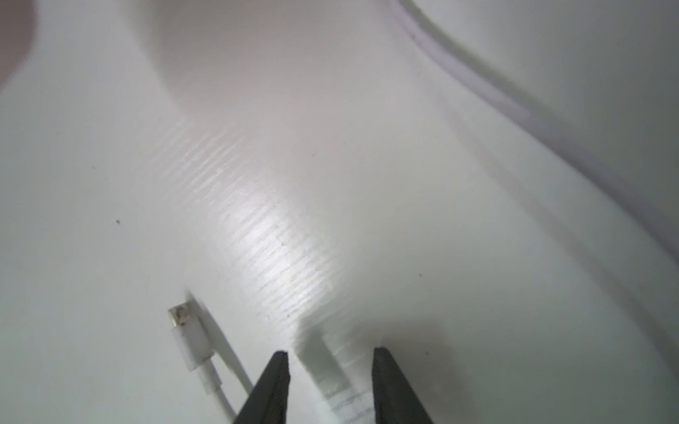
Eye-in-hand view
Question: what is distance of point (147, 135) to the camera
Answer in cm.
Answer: 11.2 centimeters.

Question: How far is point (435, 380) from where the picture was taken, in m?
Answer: 0.097 meters.

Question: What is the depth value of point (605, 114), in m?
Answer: 0.082 meters.

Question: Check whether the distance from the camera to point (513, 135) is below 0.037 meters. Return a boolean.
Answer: False

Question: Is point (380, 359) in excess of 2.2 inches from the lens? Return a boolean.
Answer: True

